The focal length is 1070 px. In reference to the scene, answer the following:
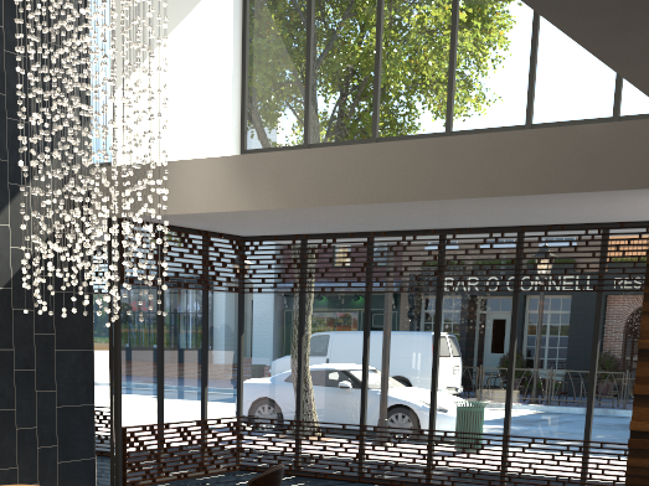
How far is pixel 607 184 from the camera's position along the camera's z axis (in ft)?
29.4

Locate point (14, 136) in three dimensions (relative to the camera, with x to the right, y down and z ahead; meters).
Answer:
(-2.83, -0.93, 10.38)

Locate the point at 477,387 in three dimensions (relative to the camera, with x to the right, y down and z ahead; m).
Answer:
(1.66, 1.52, 11.77)

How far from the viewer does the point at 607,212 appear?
34.1ft

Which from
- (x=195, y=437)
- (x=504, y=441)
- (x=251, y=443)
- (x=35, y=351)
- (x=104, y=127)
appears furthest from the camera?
(x=251, y=443)

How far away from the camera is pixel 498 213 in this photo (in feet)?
34.8

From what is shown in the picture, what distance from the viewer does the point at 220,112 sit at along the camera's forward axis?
1321 cm

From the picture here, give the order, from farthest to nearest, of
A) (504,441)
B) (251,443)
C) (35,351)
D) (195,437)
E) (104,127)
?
1. (251,443)
2. (195,437)
3. (504,441)
4. (35,351)
5. (104,127)

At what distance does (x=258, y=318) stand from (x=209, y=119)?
2.27m

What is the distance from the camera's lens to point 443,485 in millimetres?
11759

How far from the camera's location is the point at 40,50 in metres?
9.21

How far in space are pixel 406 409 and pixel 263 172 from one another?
327 cm

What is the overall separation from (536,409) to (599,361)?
31.6 inches

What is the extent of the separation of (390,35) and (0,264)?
502 centimetres

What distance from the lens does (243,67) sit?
44.6 feet

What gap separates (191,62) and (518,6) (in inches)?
136

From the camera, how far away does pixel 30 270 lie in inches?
410

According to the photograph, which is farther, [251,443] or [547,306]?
[251,443]

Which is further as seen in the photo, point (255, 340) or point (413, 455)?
point (255, 340)

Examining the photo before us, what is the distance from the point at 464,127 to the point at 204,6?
3.21 meters

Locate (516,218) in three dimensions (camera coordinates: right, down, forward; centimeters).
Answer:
(184, -19, 1101)

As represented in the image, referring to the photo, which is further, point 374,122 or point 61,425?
point 374,122

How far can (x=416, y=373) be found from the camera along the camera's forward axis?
12148mm
